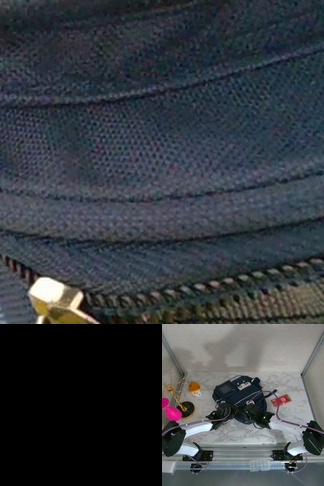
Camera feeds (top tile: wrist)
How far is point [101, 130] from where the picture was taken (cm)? The camera is 8.7 centimeters from point [101, 130].
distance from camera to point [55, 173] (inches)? Maybe 3.3 inches.
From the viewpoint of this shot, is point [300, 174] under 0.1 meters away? yes
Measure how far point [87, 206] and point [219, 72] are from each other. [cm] ~2.6 centimeters
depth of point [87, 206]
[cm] Around 8.0 centimeters.
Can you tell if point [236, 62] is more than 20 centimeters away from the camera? no
